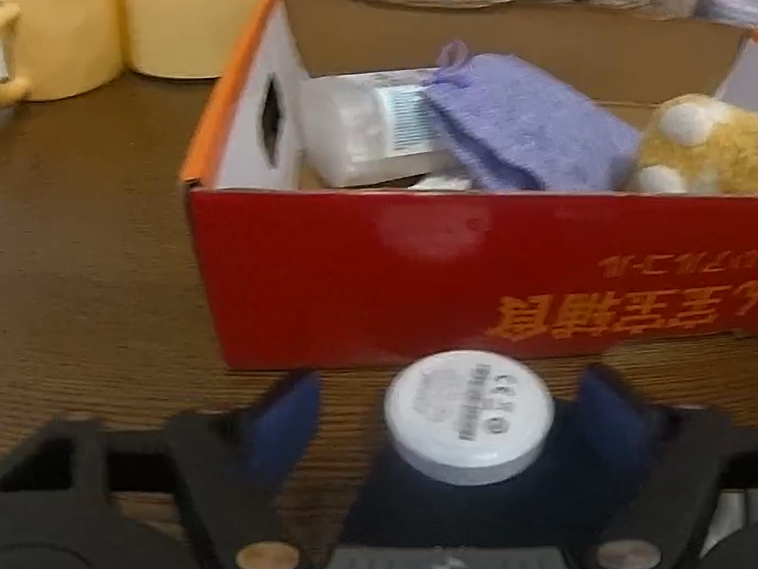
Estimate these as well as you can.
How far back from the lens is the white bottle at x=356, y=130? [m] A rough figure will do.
Roughly 0.26 m from the viewpoint.

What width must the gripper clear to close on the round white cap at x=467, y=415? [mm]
Maybe 41 mm.

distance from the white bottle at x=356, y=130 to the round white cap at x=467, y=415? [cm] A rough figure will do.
I'd say 15 cm.

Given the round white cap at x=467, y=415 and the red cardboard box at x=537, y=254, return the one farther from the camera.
It's the red cardboard box.

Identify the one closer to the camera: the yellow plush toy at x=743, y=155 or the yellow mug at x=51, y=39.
The yellow plush toy, it seems.

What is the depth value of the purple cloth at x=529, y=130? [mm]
That's 270 mm.

